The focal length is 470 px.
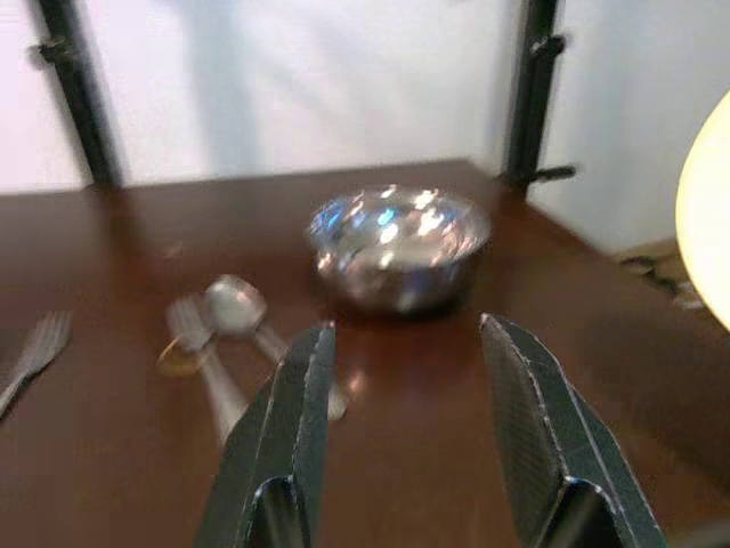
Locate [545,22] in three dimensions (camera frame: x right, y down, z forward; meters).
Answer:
(0.319, -0.441, 0.820)

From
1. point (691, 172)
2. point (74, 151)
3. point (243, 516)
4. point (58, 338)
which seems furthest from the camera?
point (74, 151)

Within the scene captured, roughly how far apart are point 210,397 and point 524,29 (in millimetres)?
858

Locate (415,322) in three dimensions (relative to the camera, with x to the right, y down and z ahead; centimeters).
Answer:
(3.8, 4.0, 35.6)

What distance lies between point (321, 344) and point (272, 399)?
19mm

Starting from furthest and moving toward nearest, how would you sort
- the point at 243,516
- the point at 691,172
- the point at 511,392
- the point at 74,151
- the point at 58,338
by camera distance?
the point at 74,151
the point at 58,338
the point at 691,172
the point at 511,392
the point at 243,516

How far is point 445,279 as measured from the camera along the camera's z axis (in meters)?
0.352

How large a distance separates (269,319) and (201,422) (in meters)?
0.103

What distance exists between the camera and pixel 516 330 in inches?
3.73

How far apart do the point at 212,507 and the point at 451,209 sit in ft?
1.235

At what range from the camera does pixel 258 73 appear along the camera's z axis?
84.6 cm

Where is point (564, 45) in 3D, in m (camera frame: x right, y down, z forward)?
(0.360, -0.410, 0.838)

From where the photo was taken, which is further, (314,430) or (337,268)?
(337,268)

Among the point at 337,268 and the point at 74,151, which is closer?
the point at 337,268

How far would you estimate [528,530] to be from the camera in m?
0.076

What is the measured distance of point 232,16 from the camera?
0.793 meters

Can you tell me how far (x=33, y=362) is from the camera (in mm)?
336

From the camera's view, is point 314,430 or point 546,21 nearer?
point 314,430

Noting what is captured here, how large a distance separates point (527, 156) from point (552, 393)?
94.9 centimetres

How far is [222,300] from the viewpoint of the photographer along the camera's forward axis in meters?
0.380

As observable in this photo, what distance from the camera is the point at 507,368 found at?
93 millimetres

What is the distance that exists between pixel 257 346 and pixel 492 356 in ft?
0.881

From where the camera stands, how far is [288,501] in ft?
0.218
